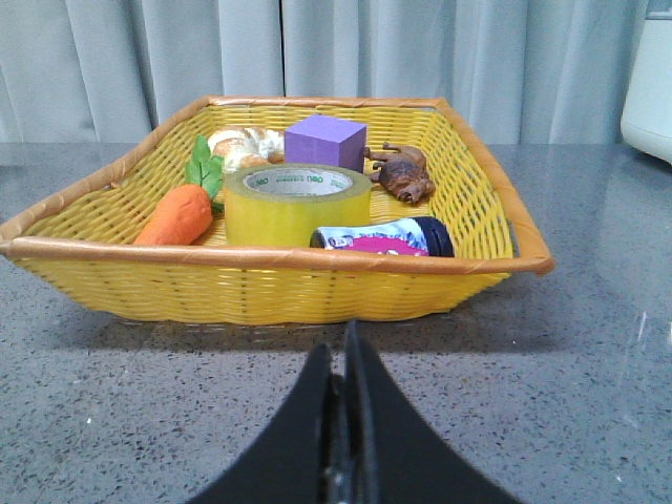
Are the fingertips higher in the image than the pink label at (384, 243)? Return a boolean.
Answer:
False.
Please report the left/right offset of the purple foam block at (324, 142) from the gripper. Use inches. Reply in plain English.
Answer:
I need to move sideways to line up with the purple foam block at (324, 142), and the move is 0.5 inches left.
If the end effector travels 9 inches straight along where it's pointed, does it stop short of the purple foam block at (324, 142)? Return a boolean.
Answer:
True
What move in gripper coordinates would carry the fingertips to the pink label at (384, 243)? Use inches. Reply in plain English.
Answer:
Using the gripper's own axes, the move from the fingertips to the pink label at (384, 243) is 1.0 inches right, 1.4 inches down and 7.0 inches forward.
